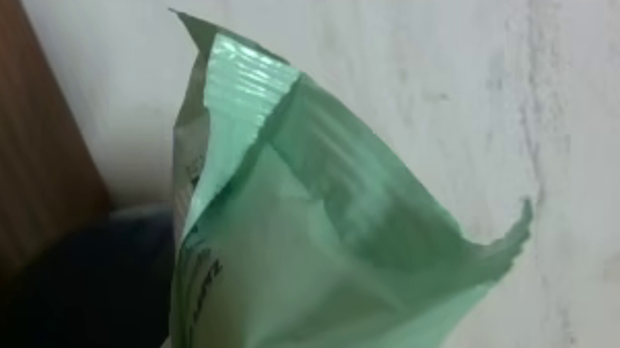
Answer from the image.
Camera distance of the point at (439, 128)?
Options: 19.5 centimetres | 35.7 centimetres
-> 19.5 centimetres
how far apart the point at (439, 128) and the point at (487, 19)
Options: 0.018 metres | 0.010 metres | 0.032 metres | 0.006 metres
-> 0.032 metres
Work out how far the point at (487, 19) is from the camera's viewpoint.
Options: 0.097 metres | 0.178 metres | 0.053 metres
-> 0.178 metres
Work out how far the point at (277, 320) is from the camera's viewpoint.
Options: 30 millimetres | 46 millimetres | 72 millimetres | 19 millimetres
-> 72 millimetres
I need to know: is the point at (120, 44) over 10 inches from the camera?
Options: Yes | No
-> No
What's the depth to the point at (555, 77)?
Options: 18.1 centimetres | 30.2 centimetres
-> 18.1 centimetres
